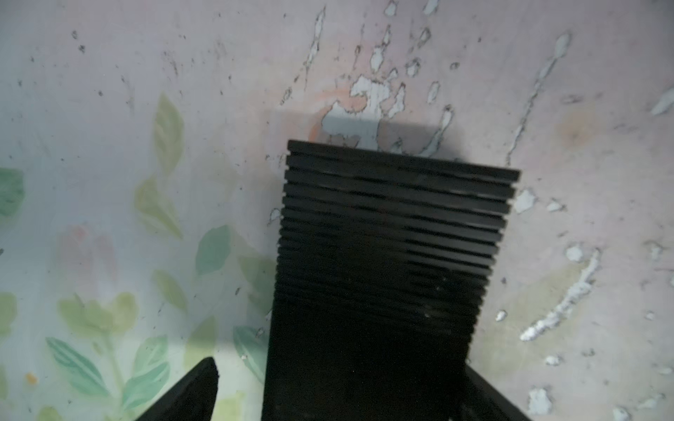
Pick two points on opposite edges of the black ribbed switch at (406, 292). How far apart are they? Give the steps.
Actual size ≈ 6.4 cm
Endpoints: (276, 280), (482, 300)
Apparent size = √((482 − 276)² + (300 − 280)²) = 207 px
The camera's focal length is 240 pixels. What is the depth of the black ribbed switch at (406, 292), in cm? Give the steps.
Distance = focal length × actual size ÷ apparent size = 240 × 6.4 ÷ 207 = 7.4 cm
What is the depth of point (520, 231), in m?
0.09
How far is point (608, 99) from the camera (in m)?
0.08
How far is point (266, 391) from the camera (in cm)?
8.7
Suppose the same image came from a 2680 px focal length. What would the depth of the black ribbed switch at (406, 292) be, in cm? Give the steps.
Distance = focal length × actual size ÷ apparent size = 2680 × 6.4 ÷ 207 = 82.9 cm
